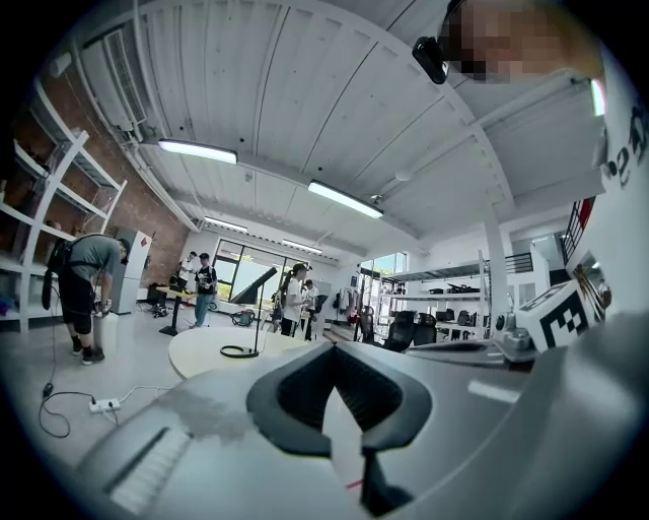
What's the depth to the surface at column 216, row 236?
Close to 161.4 inches.
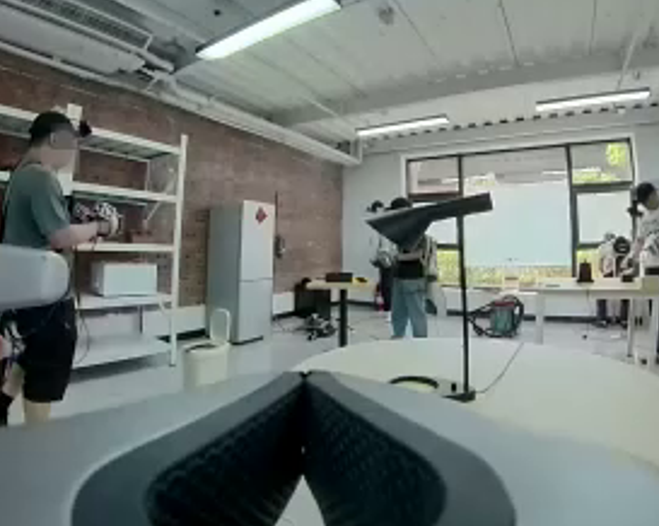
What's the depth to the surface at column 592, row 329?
Close to 143.2 inches.
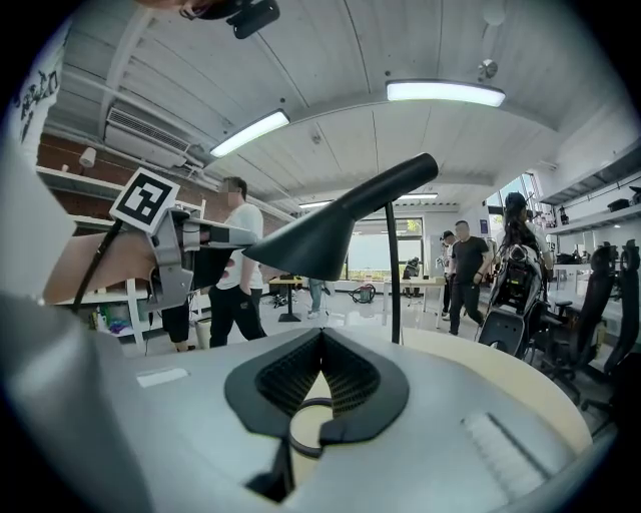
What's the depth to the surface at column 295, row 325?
Close to 83.8 inches.
